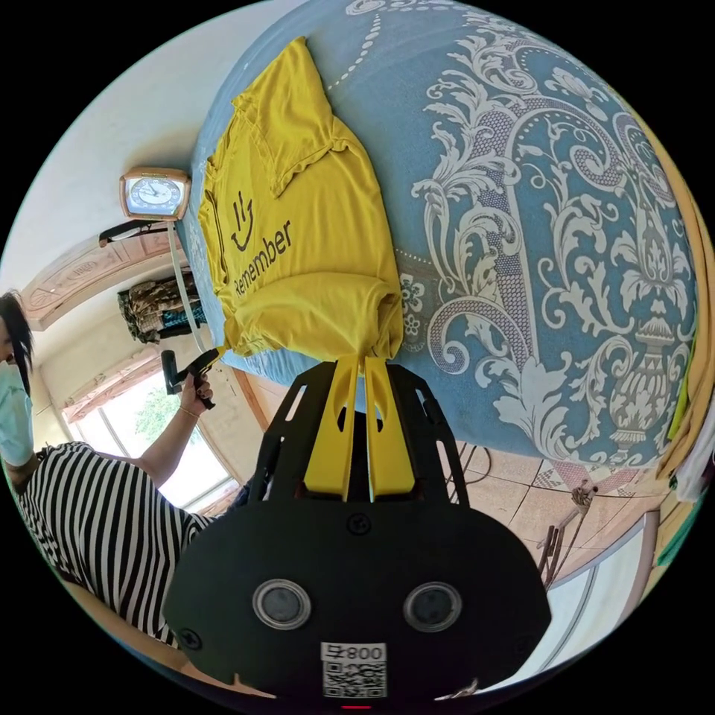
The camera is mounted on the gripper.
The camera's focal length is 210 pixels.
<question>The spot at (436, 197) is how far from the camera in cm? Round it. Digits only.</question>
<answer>14</answer>
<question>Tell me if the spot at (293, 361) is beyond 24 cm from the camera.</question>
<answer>Yes.</answer>
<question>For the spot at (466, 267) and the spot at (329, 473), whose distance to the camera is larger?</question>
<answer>spot at (466, 267)</answer>
